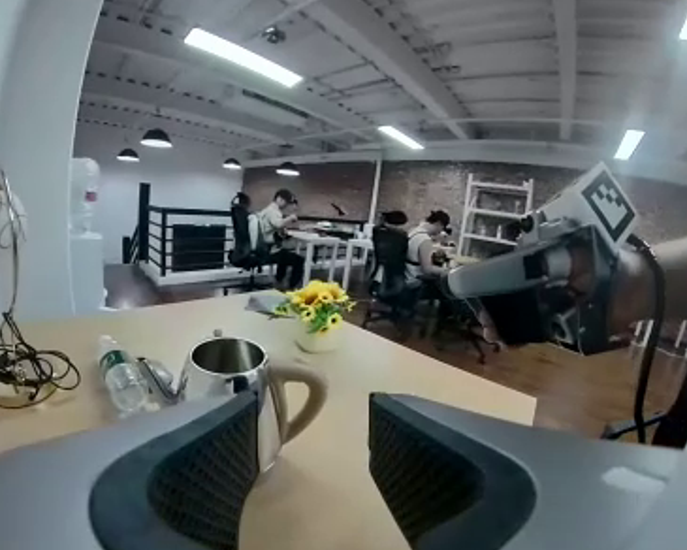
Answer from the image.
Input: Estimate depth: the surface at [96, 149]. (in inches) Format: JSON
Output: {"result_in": 153.3}
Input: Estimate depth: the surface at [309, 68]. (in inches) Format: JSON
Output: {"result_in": 125.3}
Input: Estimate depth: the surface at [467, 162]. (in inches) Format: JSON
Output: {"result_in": 185.6}
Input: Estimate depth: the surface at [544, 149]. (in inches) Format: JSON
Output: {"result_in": 154.4}
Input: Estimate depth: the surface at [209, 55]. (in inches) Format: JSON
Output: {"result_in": 98.7}
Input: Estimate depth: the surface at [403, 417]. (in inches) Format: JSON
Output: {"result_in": 3.2}
